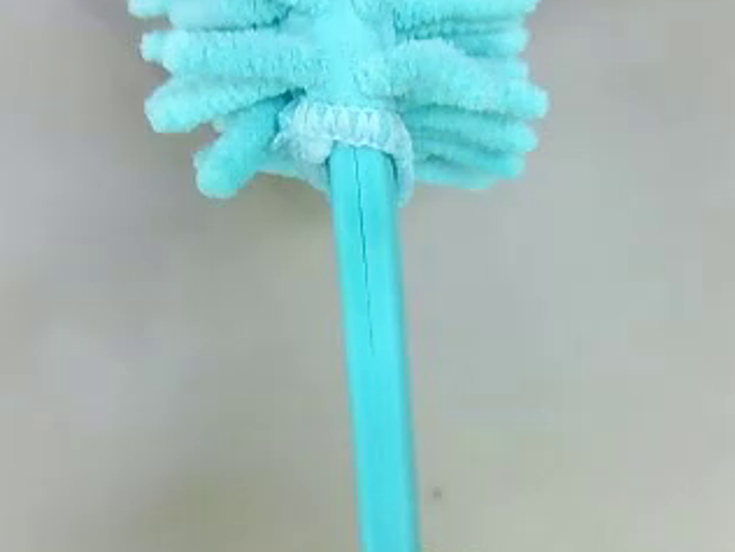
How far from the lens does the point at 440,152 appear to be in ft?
0.466

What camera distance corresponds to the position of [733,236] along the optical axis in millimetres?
290

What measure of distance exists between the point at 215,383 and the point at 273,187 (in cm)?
6.6

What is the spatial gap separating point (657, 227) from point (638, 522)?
0.353ft

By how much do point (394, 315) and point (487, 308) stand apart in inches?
6.16

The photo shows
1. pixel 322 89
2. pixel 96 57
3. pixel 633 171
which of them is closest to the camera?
pixel 322 89

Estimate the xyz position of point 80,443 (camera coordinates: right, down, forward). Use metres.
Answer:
(-0.096, 0.054, 0.266)

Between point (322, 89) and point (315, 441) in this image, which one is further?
point (315, 441)

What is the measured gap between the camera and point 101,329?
0.870ft

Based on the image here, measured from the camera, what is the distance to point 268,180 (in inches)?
10.61

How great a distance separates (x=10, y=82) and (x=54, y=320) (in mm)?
81

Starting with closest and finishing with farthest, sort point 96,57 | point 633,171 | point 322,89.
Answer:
point 322,89
point 96,57
point 633,171

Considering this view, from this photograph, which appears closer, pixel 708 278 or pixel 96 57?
pixel 96 57

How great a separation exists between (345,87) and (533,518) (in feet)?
0.676

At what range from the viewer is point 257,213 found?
0.884 feet

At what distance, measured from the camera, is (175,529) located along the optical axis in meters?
0.271

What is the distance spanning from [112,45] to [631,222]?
0.605ft

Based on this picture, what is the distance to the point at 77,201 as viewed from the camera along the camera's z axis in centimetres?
26.2

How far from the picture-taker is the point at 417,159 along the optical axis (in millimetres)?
147

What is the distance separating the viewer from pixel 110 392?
0.874 feet

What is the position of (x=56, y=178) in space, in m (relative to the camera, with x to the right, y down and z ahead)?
(-0.100, -0.033, 0.261)

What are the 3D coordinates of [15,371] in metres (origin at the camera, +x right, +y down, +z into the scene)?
(-0.117, 0.030, 0.262)

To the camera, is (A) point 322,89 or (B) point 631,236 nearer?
(A) point 322,89
